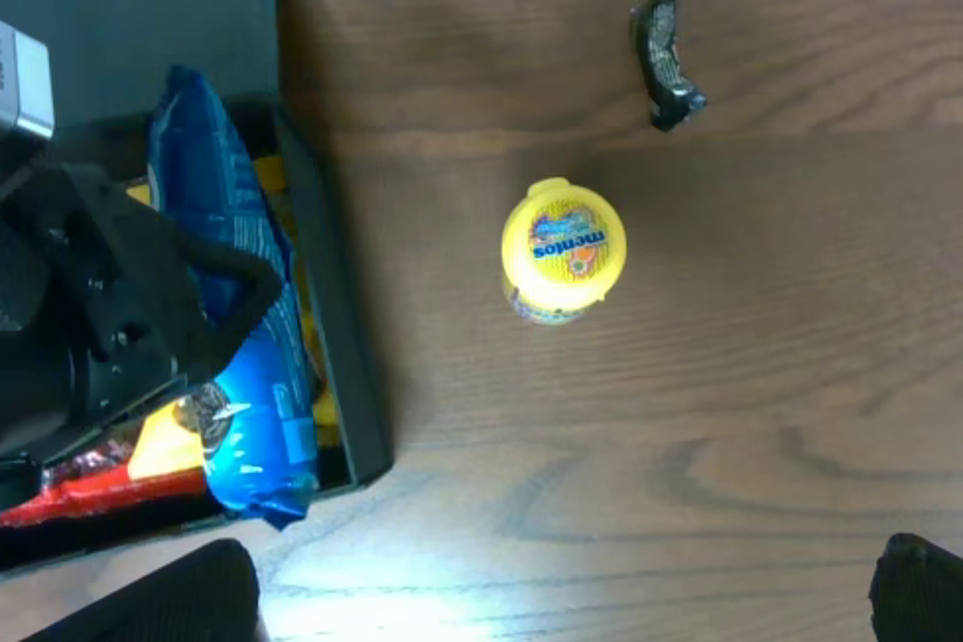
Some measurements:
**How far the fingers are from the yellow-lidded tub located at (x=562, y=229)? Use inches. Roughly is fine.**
8 inches

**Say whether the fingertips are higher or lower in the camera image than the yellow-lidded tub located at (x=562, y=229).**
lower

